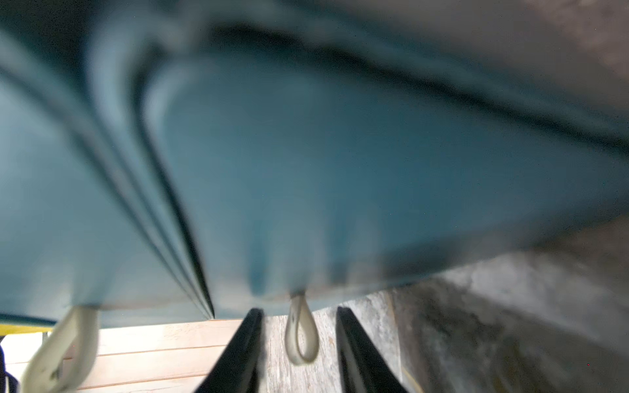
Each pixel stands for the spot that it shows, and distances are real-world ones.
- Measure how far the spot at pixel 529,257 and the spot at pixel 388,328 are from each other.
- 2.4 in
- Measure how far the spot at pixel 403,350 and the spot at pixel 45,211 are from each other.
- 4.5 in
- Measure how far the spot at pixel 386,325 and the spot at pixel 445,356 are from each other.
- 1.1 in
- Estimate the camera's range to the spot at pixel 445,356.
- 2.7 in
